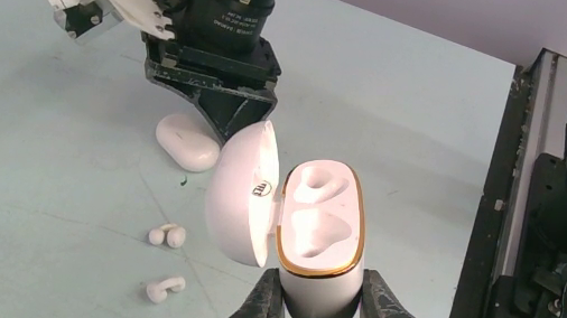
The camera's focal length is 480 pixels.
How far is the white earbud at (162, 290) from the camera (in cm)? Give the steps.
Real size ≈ 2.7 cm
Endpoints: (146, 295), (184, 285)
Apparent size = √((184 - 146)² + (295 - 285)²) = 39 px
Distance from the camera = focal length × real size / apparent size = 480 × 2.7 / 39 = 33.2 cm
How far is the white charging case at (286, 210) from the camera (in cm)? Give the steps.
Real size ≈ 4.9 cm
Endpoints: (222, 149), (361, 281)
Apparent size = √((361 - 222)² + (281 - 149)²) = 192 px
Distance from the camera = focal length × real size / apparent size = 480 × 4.9 / 192 = 12.2 cm
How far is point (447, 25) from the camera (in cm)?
66.0
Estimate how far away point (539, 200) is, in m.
0.45
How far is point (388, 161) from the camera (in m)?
0.47
